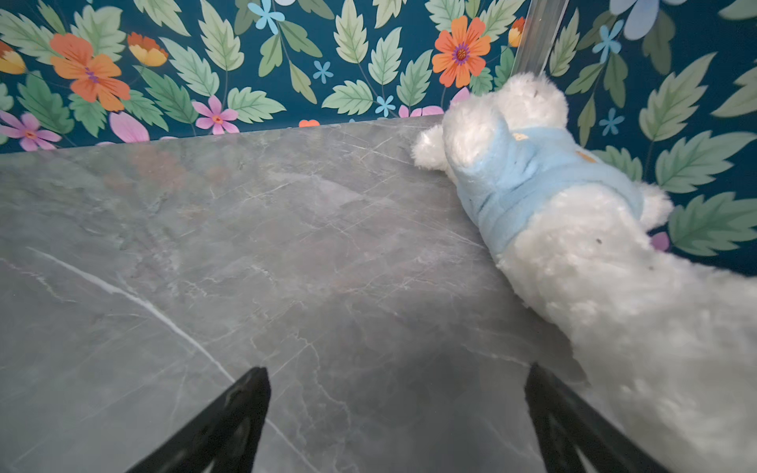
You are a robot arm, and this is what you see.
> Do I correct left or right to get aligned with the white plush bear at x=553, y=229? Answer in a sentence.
The white plush bear at x=553, y=229 lies to the gripper's right.
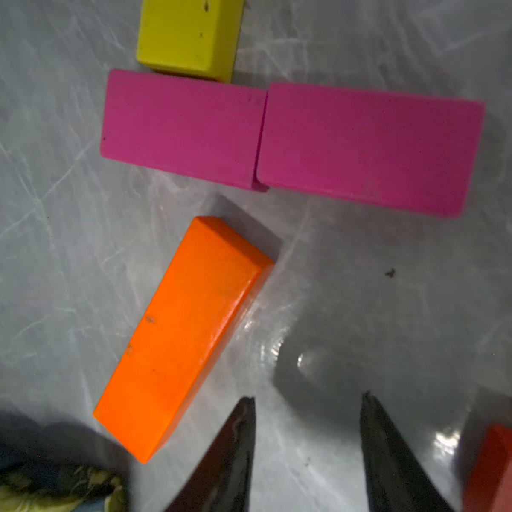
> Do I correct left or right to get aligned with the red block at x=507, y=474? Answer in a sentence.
The red block at x=507, y=474 lies to the gripper's right.
